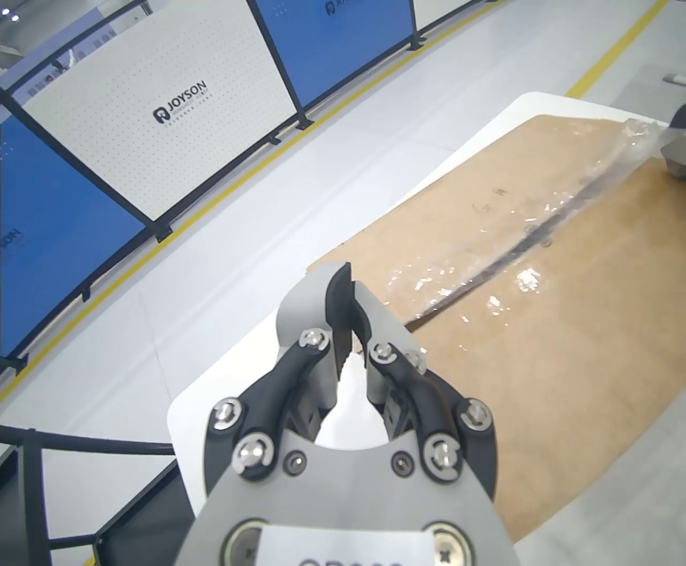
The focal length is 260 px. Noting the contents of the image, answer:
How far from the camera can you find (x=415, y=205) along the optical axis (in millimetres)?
249

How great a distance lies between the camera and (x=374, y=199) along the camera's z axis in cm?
142.5

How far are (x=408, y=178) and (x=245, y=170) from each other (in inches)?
55.42

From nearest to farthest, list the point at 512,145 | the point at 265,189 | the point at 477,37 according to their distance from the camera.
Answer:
the point at 512,145, the point at 265,189, the point at 477,37

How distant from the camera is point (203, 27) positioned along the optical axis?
145.2 centimetres

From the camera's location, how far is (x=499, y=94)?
63.93 inches

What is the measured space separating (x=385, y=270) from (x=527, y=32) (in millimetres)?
3235

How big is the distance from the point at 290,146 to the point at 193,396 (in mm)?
2127

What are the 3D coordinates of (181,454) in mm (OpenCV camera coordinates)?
(-247, 252, 359)

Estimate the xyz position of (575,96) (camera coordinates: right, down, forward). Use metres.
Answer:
(1.364, -1.133, 1.406)

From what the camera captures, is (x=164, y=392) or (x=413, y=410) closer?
(x=413, y=410)

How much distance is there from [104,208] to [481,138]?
7.352 feet

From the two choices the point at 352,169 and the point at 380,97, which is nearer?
the point at 352,169

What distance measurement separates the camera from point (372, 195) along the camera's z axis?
1450mm

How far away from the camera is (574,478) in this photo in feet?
0.382

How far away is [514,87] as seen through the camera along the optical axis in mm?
1620

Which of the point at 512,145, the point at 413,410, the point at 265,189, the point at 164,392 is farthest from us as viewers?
the point at 265,189

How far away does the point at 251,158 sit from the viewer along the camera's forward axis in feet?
7.079

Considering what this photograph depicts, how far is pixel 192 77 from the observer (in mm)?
1561

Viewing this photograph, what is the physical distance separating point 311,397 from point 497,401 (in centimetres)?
11.2

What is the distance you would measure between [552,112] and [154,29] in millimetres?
2077

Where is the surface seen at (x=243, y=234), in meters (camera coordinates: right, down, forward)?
(-0.688, -0.315, 1.635)

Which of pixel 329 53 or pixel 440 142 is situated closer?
pixel 440 142
